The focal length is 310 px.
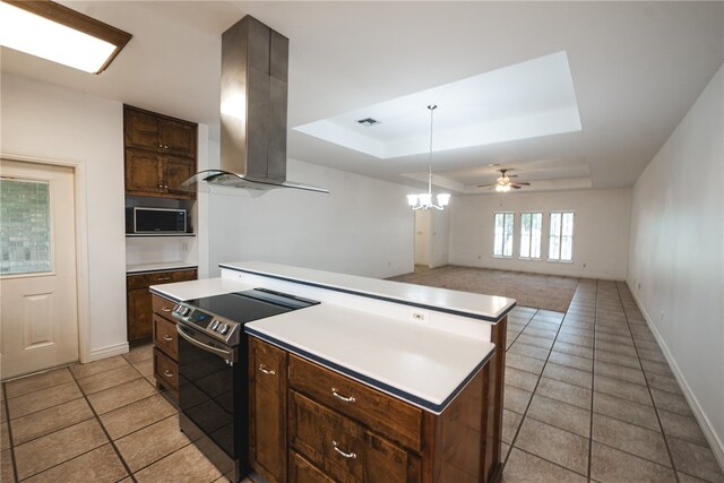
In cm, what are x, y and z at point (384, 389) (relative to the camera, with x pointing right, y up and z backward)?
(8, -54, -112)

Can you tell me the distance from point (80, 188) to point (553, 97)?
4.93m

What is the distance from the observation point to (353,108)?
3.14 m

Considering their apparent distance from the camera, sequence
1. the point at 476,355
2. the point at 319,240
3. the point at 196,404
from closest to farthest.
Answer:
1. the point at 476,355
2. the point at 196,404
3. the point at 319,240

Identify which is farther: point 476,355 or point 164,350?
point 164,350

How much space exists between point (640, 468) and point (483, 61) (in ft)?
9.19

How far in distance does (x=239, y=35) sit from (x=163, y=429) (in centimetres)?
265

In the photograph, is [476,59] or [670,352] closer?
[476,59]

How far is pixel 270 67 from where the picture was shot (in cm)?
202

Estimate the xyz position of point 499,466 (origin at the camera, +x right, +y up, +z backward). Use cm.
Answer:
(79, -130, -177)

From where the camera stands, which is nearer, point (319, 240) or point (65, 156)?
point (65, 156)

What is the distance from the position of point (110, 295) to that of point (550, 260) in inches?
406

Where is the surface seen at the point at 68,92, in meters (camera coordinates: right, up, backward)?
(-2.69, 1.37, -2.81)

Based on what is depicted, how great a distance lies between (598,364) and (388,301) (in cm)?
283

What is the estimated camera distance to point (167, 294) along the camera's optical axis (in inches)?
90.4

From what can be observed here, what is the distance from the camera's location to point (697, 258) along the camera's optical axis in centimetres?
254

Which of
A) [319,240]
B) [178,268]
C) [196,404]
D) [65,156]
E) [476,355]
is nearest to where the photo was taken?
[476,355]

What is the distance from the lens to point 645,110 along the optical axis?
2.95 metres

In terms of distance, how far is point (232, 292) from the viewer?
7.98ft

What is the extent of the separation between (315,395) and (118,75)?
2967mm

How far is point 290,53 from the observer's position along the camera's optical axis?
2.23m

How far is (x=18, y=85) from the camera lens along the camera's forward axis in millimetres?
2568

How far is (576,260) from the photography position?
891 cm
